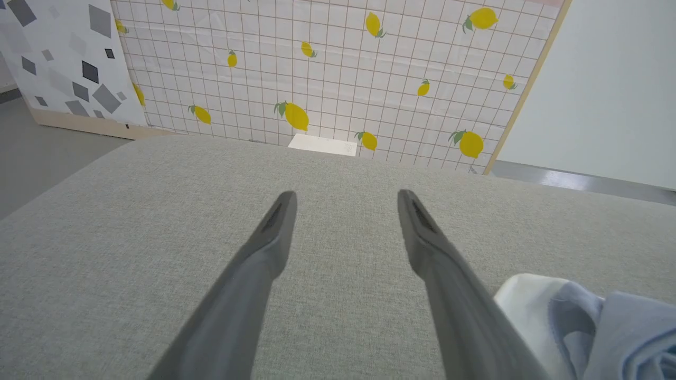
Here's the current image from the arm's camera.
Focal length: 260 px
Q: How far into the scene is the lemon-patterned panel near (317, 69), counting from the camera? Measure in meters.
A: 0.790 m
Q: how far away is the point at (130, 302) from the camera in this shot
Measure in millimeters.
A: 174 mm
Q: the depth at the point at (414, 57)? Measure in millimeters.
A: 736 mm
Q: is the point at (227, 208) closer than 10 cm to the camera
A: no
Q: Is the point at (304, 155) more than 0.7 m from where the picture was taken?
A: no
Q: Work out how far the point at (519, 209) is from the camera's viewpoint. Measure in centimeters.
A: 31.1 cm
